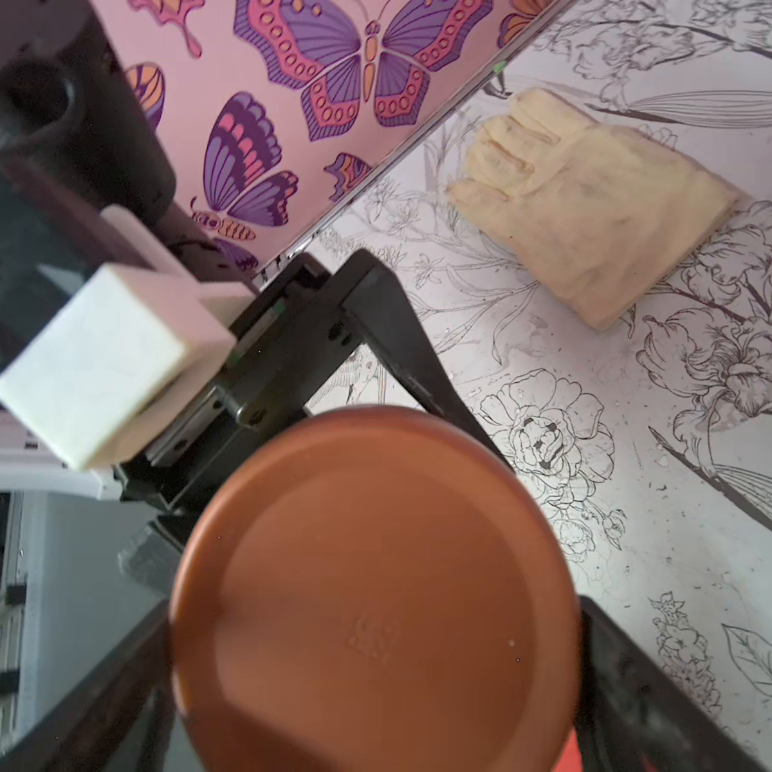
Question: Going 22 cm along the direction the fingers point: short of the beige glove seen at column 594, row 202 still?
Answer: yes

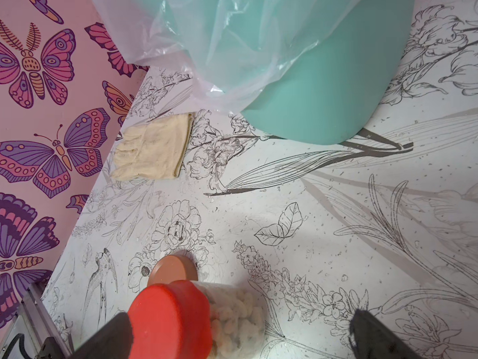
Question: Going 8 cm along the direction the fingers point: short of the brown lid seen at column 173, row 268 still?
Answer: yes

